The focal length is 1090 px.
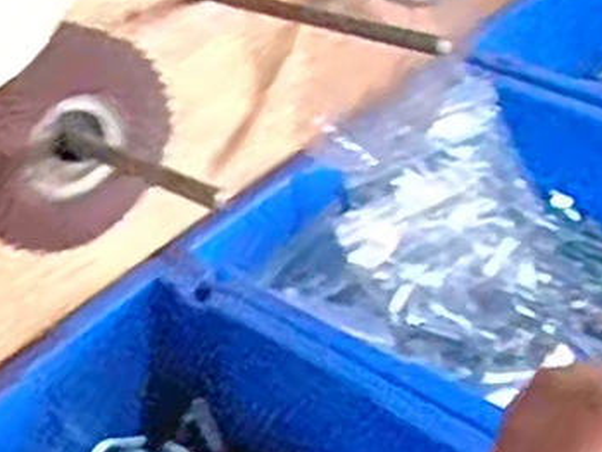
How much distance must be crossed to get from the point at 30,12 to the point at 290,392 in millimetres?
309

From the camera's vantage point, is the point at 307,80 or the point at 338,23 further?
the point at 307,80

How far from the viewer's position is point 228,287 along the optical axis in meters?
0.60

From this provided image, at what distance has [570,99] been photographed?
2.455 ft

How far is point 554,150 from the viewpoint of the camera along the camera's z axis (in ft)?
2.46

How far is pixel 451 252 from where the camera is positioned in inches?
27.17

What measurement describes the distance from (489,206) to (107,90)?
331 millimetres

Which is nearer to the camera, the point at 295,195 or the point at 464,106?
the point at 295,195

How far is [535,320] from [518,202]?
0.330 ft

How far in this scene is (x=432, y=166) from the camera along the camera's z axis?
2.358 ft

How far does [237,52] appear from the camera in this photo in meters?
0.64

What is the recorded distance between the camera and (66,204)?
471mm

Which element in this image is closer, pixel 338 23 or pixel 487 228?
pixel 338 23

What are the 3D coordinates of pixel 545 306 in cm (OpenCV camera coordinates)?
(15.2, 4.9, 69.7)

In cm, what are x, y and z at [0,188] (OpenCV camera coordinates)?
(-12.7, -1.6, 45.3)

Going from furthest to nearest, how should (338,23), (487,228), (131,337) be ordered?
(487,228) > (131,337) > (338,23)

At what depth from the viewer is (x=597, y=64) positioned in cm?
95.5

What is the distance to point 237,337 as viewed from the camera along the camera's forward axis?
0.60 meters

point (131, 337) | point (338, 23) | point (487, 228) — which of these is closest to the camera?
point (338, 23)

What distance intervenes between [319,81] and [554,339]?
0.694 feet

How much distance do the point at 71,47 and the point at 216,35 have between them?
7.34 inches

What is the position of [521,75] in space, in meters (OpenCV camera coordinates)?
(0.152, -0.105, 0.764)

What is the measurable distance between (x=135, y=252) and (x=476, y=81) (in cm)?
27.9
